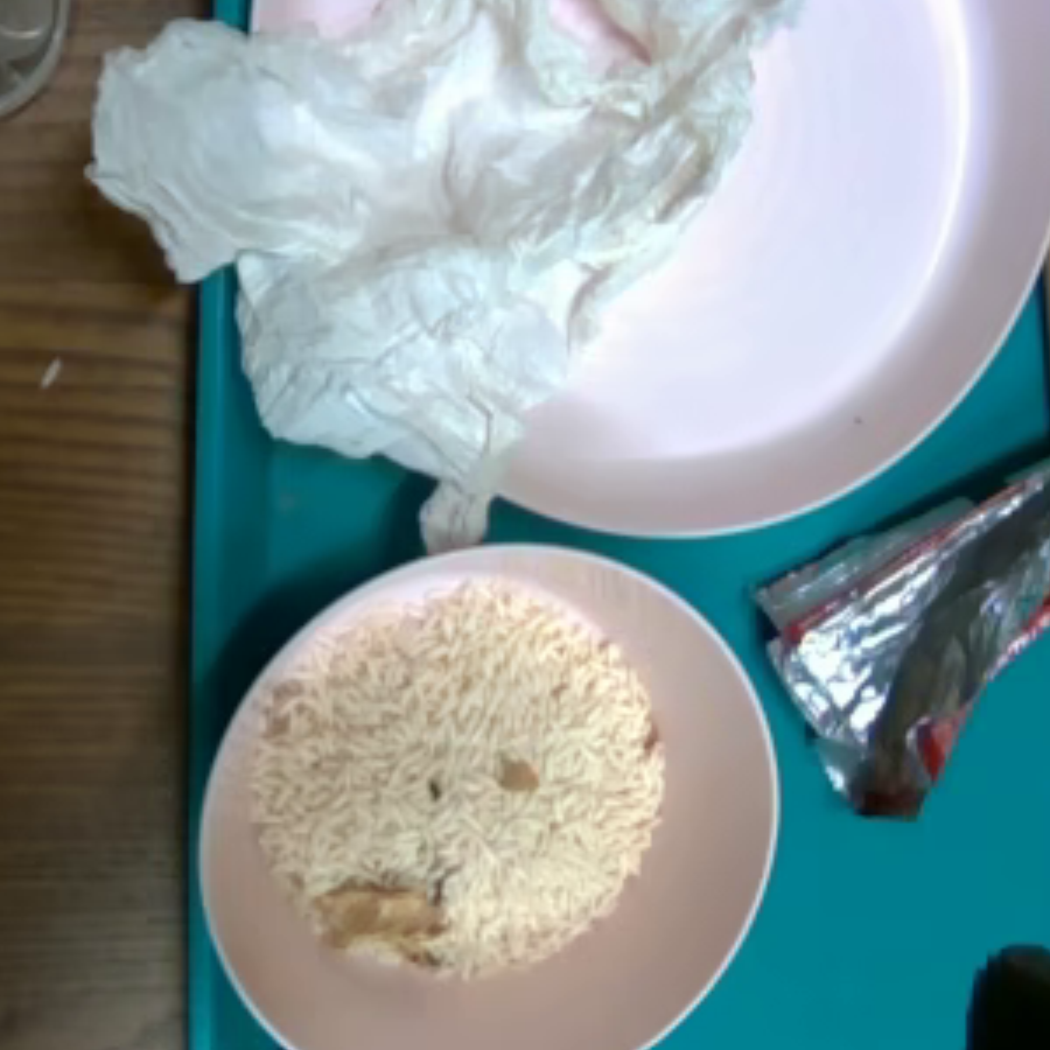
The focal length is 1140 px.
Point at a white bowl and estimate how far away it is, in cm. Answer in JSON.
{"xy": [453, 1044], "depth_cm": 24.8}
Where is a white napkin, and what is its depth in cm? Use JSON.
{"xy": [439, 176], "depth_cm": 23.2}
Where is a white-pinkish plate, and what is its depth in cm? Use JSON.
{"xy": [803, 341], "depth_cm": 26.8}
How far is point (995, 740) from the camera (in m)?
0.307
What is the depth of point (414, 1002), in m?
0.256
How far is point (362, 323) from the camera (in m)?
0.219
